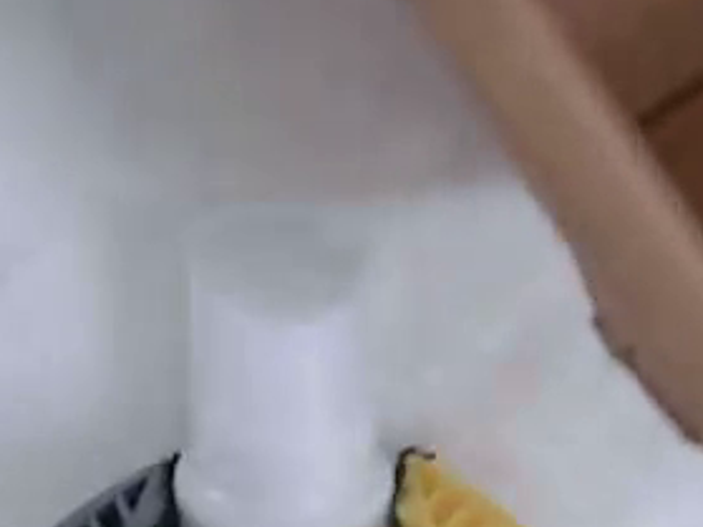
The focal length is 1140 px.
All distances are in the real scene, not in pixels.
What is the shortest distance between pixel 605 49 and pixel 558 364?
0.035 meters

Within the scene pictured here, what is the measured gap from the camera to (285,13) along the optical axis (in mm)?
114

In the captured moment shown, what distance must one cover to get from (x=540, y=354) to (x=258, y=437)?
1.37 inches

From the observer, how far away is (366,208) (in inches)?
4.70

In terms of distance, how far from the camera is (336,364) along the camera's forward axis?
110 millimetres

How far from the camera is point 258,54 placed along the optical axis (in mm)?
115

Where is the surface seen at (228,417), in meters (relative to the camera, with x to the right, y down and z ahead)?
(-0.012, 0.015, 0.111)

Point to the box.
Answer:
[520, 144]

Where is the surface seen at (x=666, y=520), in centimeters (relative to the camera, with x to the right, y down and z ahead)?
(3.7, 3.0, 13.4)

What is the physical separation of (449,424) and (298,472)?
24mm

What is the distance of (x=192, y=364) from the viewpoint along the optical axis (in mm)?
113

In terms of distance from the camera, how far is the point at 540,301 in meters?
0.124

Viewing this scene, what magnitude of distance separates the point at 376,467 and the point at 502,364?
19mm

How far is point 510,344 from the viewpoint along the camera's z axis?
126 mm

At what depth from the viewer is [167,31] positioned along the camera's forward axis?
114mm
